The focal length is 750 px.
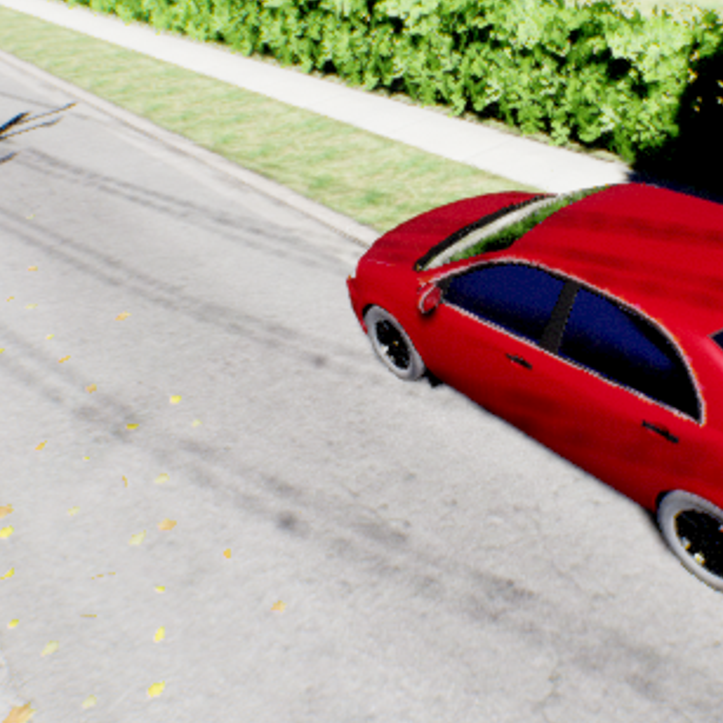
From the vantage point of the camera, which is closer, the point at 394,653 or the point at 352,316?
the point at 394,653

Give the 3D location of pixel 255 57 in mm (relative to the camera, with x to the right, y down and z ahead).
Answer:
(-2176, -6463, 15859)

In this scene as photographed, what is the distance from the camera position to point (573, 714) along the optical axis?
407 cm

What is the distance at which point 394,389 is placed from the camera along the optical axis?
6455 mm

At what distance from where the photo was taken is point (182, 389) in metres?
7.01

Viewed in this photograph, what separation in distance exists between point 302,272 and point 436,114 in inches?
183

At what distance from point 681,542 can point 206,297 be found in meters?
5.44

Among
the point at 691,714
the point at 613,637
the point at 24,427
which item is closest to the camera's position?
the point at 691,714

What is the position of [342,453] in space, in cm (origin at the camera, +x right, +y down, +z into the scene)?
(-9, 66, 597)

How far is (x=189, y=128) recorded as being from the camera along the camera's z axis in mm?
12562

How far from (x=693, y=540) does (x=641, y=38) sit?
6101 millimetres

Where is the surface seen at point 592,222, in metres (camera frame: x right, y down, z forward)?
(1.57, -0.94, 4.85)

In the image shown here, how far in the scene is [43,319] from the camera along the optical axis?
27.7 feet

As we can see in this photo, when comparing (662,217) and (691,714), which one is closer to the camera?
(691,714)

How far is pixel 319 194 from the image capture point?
9653 mm

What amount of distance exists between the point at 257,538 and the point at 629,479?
2.52 m

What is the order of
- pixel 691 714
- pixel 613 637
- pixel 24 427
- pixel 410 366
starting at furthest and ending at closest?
pixel 24 427 > pixel 410 366 > pixel 613 637 > pixel 691 714

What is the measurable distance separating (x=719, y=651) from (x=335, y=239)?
605cm

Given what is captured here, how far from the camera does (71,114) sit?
1455 centimetres

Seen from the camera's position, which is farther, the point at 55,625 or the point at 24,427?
the point at 24,427

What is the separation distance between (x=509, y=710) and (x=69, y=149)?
1153 cm

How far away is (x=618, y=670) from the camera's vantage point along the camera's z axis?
165 inches

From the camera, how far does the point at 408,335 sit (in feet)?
19.6
